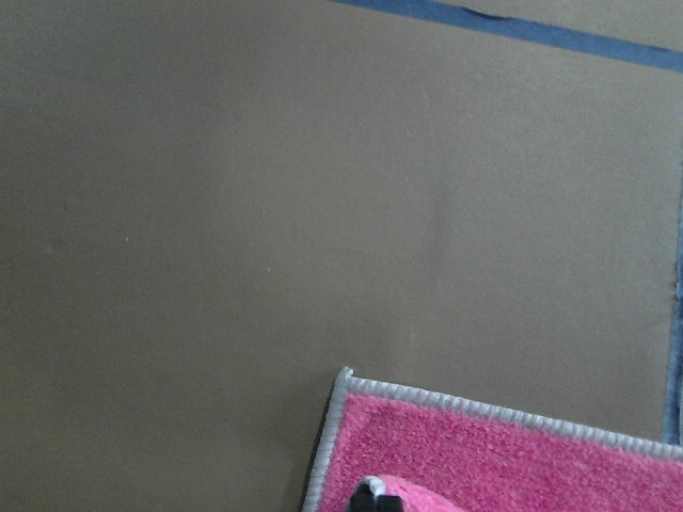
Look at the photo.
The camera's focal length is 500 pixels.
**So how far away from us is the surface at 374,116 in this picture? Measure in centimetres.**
Approx. 21.8 centimetres

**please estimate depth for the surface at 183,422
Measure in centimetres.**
Approx. 19.3 centimetres

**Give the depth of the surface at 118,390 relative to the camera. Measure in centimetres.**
Approx. 19.4 centimetres

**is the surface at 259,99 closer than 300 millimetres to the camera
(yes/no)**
Yes

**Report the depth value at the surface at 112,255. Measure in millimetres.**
Approx. 203 millimetres

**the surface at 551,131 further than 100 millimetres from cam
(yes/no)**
Yes

